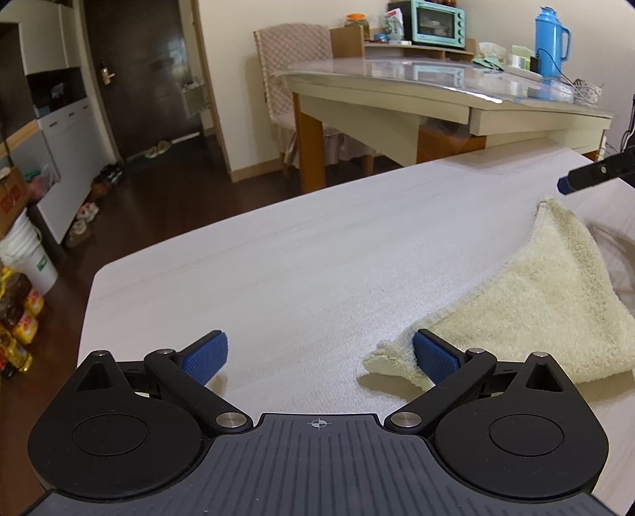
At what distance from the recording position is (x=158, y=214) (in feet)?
5.37

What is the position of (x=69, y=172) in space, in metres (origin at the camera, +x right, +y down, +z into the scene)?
(-1.851, -0.659, 1.554)

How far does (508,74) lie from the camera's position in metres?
0.77

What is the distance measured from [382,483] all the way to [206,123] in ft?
10.12

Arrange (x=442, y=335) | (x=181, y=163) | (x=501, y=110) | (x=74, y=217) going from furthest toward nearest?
(x=181, y=163), (x=74, y=217), (x=501, y=110), (x=442, y=335)

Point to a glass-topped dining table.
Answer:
(436, 91)

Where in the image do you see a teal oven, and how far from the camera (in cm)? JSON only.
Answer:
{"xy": [436, 22], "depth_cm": 128.7}

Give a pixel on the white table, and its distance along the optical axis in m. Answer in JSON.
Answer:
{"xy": [277, 258], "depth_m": 0.234}

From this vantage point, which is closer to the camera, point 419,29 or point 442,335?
point 442,335

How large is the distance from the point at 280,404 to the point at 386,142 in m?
0.50

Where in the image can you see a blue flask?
[549,40]

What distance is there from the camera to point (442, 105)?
0.35 m

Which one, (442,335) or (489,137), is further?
(489,137)

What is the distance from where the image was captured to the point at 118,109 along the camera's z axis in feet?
7.40

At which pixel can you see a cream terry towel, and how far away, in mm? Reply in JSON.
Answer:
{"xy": [535, 301], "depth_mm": 166}

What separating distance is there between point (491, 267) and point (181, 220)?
1630 mm

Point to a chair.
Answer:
[293, 59]

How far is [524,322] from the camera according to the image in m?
0.15

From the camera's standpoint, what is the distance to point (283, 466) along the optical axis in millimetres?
45

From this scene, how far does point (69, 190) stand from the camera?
1543 mm

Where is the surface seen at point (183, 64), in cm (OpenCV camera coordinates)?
(-132.0, -192.9, 222.6)

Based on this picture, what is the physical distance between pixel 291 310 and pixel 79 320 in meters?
1.39

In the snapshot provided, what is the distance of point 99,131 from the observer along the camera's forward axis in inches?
86.21
